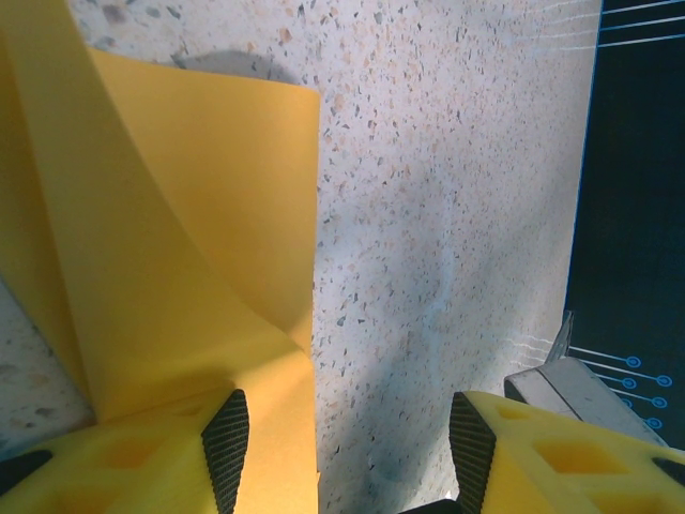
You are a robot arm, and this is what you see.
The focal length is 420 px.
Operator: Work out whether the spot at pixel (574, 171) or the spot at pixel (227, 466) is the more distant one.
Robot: The spot at pixel (574, 171).
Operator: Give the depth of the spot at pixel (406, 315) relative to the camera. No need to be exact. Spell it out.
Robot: Seventeen centimetres.
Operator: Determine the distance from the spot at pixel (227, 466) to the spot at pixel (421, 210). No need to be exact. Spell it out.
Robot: Twelve centimetres.
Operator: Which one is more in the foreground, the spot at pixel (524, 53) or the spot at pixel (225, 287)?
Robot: The spot at pixel (225, 287).
